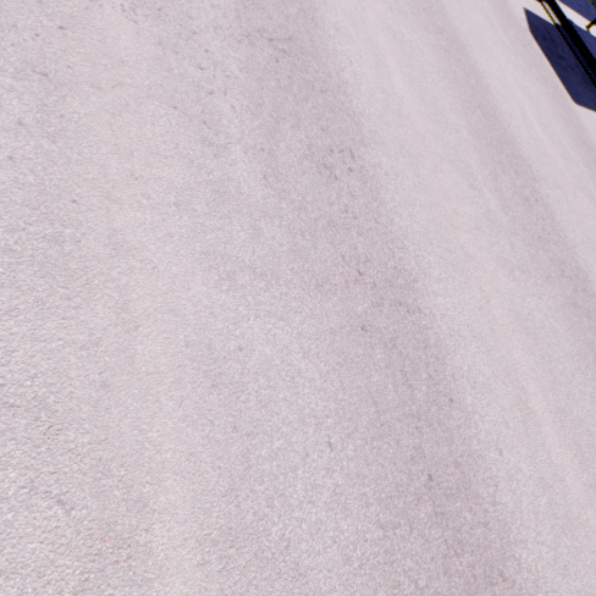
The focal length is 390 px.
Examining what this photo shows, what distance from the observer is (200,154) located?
336cm

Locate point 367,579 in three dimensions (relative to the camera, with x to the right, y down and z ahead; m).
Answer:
(0.46, 1.83, 2.60)

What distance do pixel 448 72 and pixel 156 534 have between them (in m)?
7.55

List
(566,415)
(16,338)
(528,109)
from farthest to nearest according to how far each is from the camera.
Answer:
(528,109) > (566,415) > (16,338)

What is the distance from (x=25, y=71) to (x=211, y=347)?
249cm

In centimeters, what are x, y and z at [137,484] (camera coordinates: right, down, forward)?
(-89, 103, 224)

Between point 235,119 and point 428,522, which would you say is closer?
point 428,522

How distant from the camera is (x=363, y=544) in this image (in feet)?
8.80

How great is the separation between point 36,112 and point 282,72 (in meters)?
2.61

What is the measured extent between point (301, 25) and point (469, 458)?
537 cm

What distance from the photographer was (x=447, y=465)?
10.7ft

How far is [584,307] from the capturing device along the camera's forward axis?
17.8 ft

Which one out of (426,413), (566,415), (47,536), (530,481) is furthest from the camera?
(566,415)

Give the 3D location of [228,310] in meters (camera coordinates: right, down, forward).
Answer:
(-0.50, 0.09, 2.91)

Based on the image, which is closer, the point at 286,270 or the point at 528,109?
the point at 286,270

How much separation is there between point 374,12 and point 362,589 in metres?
7.43

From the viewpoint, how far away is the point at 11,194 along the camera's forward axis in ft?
8.33

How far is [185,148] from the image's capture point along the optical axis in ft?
10.9

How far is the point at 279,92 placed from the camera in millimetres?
4194

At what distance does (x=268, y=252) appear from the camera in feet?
10.8

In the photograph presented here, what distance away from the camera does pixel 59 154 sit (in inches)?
110

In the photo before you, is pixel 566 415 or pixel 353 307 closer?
pixel 353 307

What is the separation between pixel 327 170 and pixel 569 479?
395 centimetres
